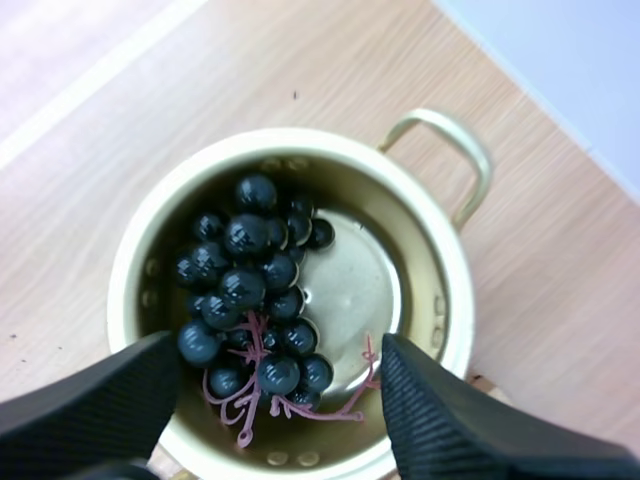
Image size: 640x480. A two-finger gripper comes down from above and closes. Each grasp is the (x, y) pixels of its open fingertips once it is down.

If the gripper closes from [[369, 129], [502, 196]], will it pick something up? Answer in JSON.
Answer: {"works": true}

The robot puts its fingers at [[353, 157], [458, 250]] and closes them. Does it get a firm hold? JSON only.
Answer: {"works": false, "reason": "misses"}

